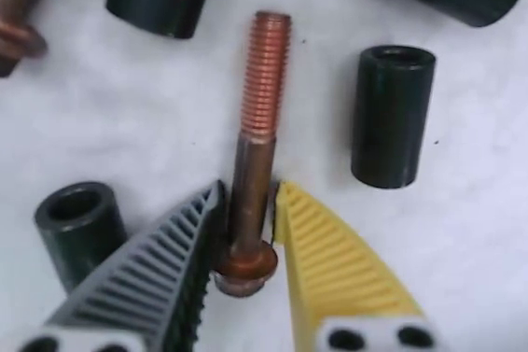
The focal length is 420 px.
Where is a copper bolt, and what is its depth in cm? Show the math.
Location: (248, 260)
Opposite edges: (242, 296), (283, 15)
Apparent size = sqrt((283 - 242)^2 + (296 - 15)^2) = 284 px
True size ≈ 8.0 cm
Depth = focal length * true size / apparent size = 420 * 8.0 / 284 = 11.8 cm
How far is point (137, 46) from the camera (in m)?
0.102
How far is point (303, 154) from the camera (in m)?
0.127
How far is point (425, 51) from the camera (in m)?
0.107
